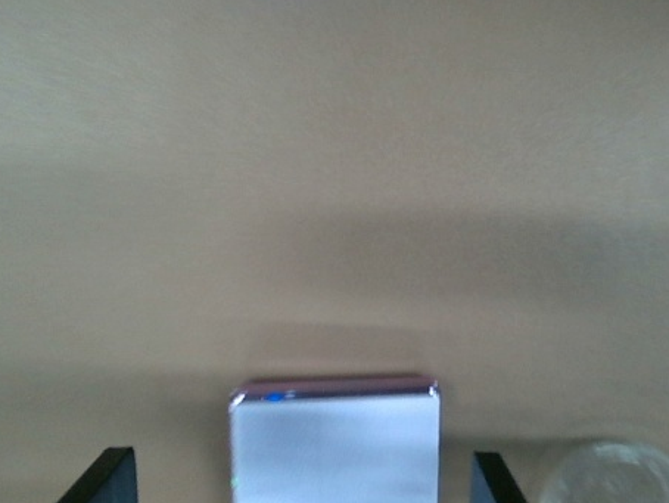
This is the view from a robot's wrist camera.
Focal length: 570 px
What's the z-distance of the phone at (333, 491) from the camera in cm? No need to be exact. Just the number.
21
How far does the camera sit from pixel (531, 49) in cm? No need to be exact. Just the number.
21
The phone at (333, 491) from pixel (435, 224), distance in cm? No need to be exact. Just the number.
11
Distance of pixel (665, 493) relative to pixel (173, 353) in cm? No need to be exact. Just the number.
21
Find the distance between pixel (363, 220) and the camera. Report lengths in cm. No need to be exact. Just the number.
21
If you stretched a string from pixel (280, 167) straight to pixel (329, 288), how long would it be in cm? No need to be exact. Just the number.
5
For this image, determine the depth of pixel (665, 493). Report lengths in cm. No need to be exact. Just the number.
23
